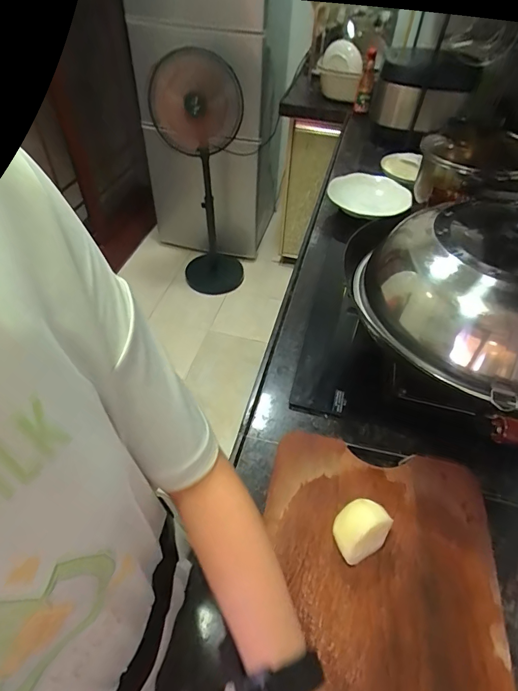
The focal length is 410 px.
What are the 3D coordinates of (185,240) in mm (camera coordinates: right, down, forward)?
(-345, -494, 1909)

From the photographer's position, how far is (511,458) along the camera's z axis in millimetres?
557

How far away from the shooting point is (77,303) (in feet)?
0.712

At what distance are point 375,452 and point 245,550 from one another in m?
0.322

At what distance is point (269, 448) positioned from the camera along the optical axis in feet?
1.935

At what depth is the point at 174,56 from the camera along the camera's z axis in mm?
1306

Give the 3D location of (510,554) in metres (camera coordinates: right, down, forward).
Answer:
(0.322, 0.268, 0.520)

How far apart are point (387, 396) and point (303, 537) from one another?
0.855 feet

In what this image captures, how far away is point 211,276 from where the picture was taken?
189.0cm

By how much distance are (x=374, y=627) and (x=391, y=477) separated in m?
0.174

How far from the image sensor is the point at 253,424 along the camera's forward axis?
0.620m

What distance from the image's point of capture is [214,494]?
1.019 ft

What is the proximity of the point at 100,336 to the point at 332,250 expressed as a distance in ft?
2.752

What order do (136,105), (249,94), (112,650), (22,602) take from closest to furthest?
(22,602)
(112,650)
(249,94)
(136,105)

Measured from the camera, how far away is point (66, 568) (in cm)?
19.6

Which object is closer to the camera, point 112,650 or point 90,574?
point 90,574

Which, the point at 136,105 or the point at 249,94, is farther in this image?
the point at 136,105

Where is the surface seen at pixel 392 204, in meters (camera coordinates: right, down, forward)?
(0.312, -0.332, 0.954)

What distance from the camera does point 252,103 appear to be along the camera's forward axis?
4.742 ft

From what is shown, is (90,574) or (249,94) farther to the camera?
(249,94)

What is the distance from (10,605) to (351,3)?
2.024 m

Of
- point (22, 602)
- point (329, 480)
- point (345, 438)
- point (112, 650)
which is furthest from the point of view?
point (345, 438)

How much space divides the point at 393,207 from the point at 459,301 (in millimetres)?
553
